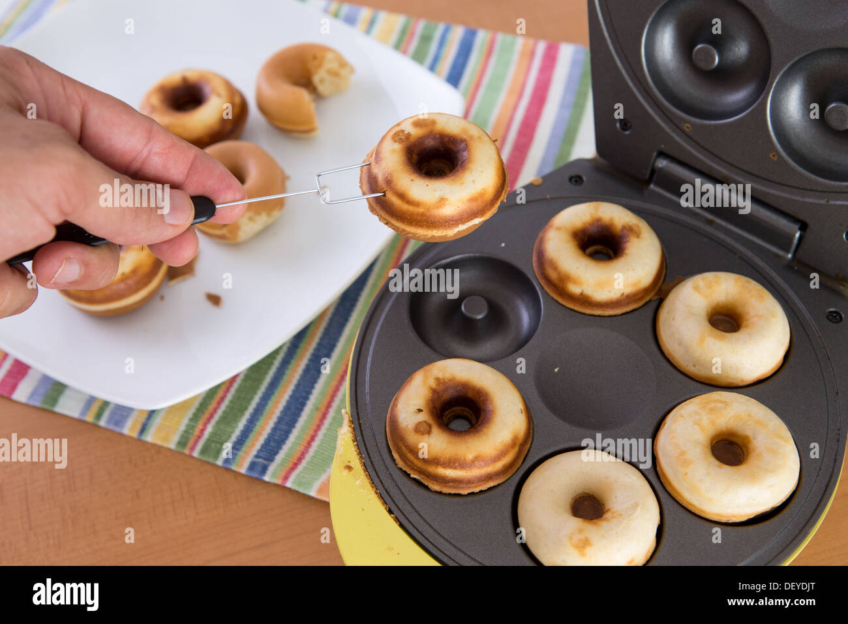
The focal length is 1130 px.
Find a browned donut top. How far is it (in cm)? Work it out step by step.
Pixel: (434, 177)
Endpoints: (359, 181), (505, 172)
Apparent size = √((505 − 359)² + (181 − 172)²) = 146 px
Actual size ≈ 6.6 cm
Depth = focal length × actual size ÷ apparent size = 1130 × 6.6 ÷ 146 = 51.1 cm
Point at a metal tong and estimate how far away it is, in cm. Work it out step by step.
Pixel: (199, 212)
Endpoints: (6, 260), (382, 194)
Apparent size = √((382 − 6)² + (260 − 194)²) = 382 px
Actual size ≈ 17.4 cm
Depth = focal length × actual size ÷ apparent size = 1130 × 17.4 ÷ 382 = 51.5 cm
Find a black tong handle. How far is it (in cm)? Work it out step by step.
Pixel: (90, 239)
Endpoints: (6, 262), (214, 205)
Apparent size = √((214 − 6)² + (262 − 205)²) = 216 px
Actual size ≈ 9.8 cm
Depth = focal length × actual size ÷ apparent size = 1130 × 9.8 ÷ 216 = 51.3 cm
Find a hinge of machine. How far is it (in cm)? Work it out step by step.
Pixel: (728, 205)
Endpoints: (653, 167), (799, 240)
Apparent size = √((799 − 653)² + (240 − 167)²) = 163 px
Actual size ≈ 8.0 cm
Depth = focal length × actual size ÷ apparent size = 1130 × 8.0 ÷ 163 = 55.5 cm
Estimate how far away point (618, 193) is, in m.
0.589
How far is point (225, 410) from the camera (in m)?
0.630
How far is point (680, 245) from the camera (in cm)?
56.4
